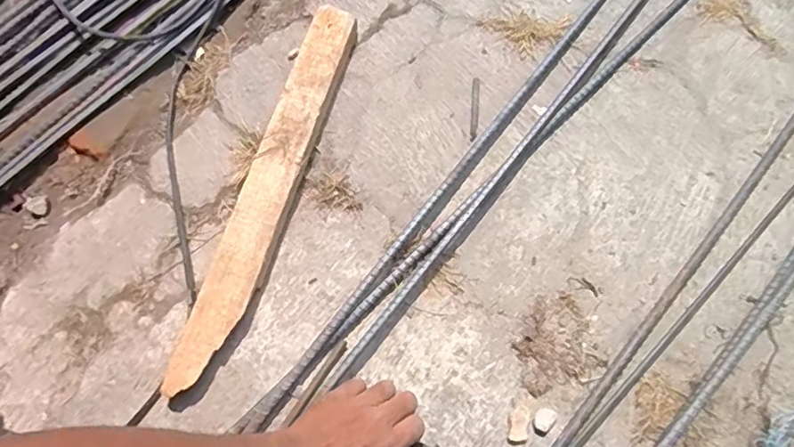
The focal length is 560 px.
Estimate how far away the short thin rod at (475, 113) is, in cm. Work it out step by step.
Opposite edges: (476, 77), (473, 140)
Real span ≈ 8.0 cm
Span in the image = √((476 - 473)² + (140 - 77)²) = 63 px
Distance = focal length × real span / span in the image = 560 × 8.0 / 63 = 71.1 cm
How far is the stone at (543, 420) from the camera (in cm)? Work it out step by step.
Opposite edges: (551, 408), (540, 432)
Real span ≈ 2.7 cm
Span in the image = √((551 - 540)² + (432 - 408)²) = 26 px
Distance = focal length × real span / span in the image = 560 × 2.7 / 26 = 58.2 cm
